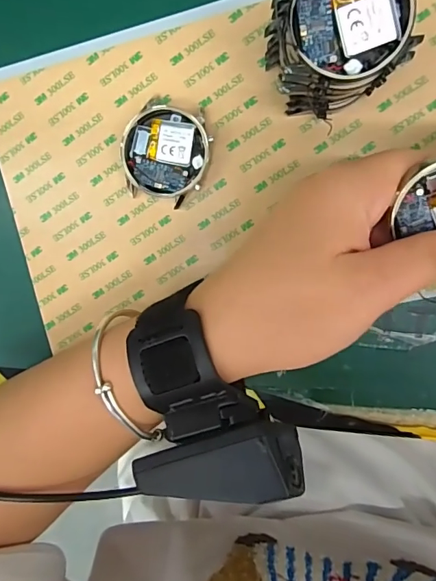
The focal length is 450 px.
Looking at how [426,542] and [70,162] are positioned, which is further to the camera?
[426,542]

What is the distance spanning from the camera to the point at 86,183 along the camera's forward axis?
239mm

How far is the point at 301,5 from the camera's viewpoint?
16.5 centimetres

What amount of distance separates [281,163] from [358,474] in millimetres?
246

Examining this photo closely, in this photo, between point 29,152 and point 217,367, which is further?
point 29,152

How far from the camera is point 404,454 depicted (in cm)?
37.1

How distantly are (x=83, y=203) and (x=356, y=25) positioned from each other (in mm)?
156

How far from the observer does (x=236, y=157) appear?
232mm

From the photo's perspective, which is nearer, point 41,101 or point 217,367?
point 217,367

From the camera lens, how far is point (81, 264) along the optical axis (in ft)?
0.812

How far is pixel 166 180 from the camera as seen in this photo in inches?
9.03

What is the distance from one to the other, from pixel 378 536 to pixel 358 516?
24mm

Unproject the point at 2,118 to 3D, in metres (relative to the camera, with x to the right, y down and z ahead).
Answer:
(-0.120, -0.097, 0.235)

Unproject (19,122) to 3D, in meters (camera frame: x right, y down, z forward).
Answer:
(-0.109, -0.094, 0.234)

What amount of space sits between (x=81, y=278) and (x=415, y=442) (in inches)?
11.68

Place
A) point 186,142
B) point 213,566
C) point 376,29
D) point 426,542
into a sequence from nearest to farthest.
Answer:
point 376,29 < point 186,142 < point 213,566 < point 426,542

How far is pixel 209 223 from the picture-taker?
239mm

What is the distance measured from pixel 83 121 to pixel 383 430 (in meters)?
0.235

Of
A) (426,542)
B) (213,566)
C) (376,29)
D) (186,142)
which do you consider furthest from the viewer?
(426,542)

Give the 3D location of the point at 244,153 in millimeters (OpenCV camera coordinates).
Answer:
(13, -74, 231)

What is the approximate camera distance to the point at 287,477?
176mm

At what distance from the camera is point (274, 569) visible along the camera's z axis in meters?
0.250

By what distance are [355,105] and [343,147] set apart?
0.021m
